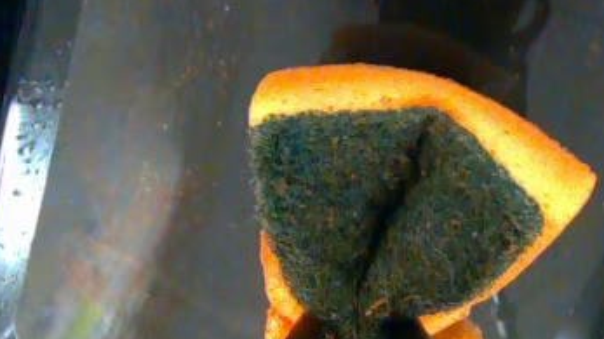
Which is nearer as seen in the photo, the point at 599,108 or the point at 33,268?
the point at 599,108

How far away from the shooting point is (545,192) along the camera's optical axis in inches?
3.38

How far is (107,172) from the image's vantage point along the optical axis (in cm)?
16.3

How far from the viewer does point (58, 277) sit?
179mm

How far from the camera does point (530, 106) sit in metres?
0.132

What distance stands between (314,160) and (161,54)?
0.246 feet

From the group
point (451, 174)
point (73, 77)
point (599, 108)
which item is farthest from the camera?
point (73, 77)

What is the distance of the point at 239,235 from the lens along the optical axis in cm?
16.2

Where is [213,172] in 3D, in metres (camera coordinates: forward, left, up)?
(0.157, 0.024, -0.001)

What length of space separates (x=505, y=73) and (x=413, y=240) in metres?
0.063

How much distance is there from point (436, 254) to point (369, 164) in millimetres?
17

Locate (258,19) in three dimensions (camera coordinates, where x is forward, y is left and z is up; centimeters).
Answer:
(13.9, 1.1, 3.7)

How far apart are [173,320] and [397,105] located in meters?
0.117

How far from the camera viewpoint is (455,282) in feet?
0.283

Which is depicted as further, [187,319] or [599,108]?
[187,319]

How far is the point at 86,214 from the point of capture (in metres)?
0.170

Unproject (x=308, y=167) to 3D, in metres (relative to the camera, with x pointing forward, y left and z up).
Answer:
(0.090, -0.001, 0.000)

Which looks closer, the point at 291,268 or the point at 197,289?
the point at 291,268

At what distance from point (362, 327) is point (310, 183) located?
2.3 centimetres

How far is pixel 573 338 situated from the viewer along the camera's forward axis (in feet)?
0.496

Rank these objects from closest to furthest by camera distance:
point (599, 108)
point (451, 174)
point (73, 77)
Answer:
point (451, 174) → point (599, 108) → point (73, 77)

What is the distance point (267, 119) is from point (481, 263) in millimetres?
41

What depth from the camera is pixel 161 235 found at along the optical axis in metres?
0.167
